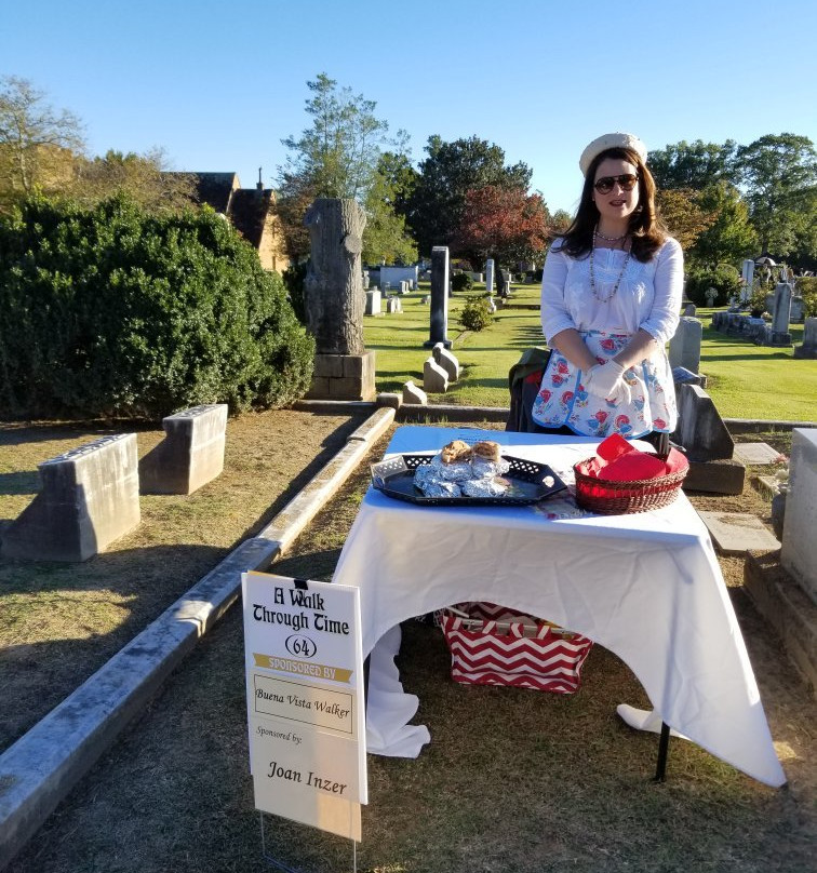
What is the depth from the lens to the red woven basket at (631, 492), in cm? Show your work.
Edges: (574, 486), (686, 477)
Real size across the line of sight ≈ 34.2 cm
Apparent size = sqrt((686 - 574)^2 + (486 - 477)^2) = 112 px
Focal length ≈ 690 px
Distance = focal length * real size / apparent size = 690 * 34.2 / 112 = 210.7 cm
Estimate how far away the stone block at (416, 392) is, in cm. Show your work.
Edges: (411, 380), (411, 405)
Real size across the line of sight ≈ 28.7 cm
Apparent size = 405 - 380 = 25 px
Distance = focal length * real size / apparent size = 690 * 28.7 / 25 = 792.1 cm
